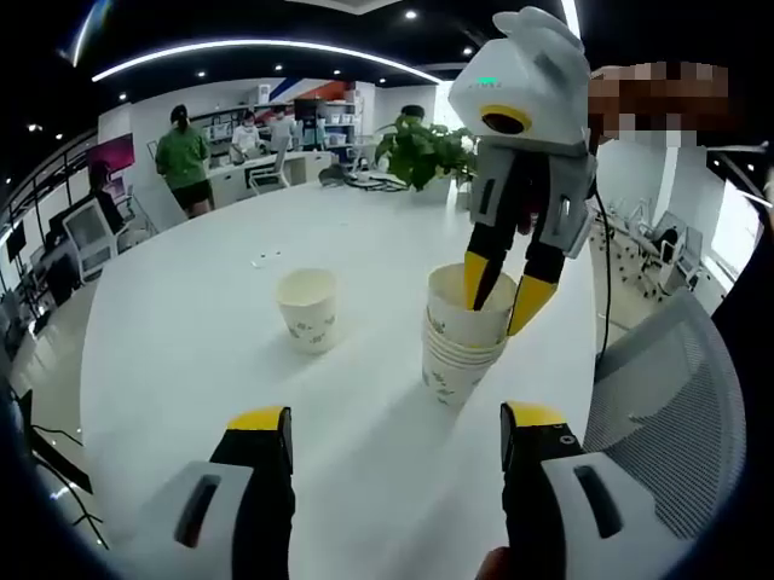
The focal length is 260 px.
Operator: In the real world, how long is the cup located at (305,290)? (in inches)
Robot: 4 inches
